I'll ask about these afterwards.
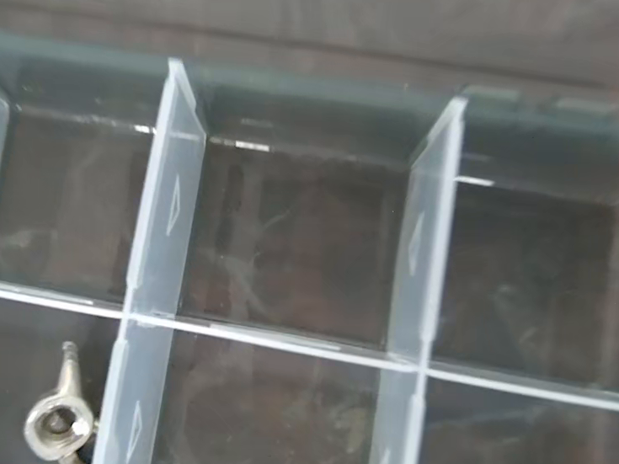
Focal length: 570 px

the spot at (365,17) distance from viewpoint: 0.211 metres.
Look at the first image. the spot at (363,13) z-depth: 0.211 metres.
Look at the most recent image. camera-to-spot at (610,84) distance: 0.210 metres.
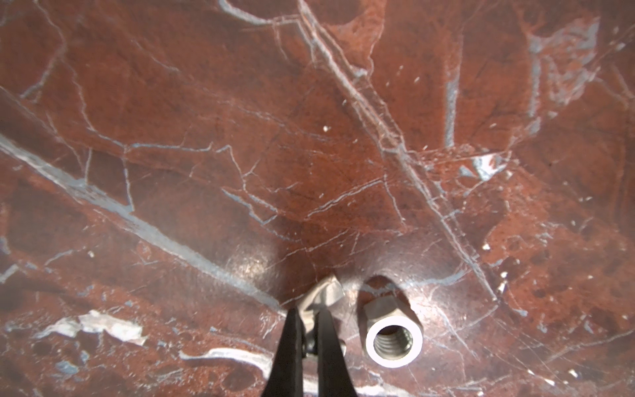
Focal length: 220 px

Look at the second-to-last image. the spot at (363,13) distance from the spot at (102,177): 0.108 metres.
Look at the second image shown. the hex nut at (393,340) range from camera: 0.101 metres.
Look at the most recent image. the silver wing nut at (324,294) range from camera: 0.101 metres.
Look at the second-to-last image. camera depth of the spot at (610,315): 0.197 metres.
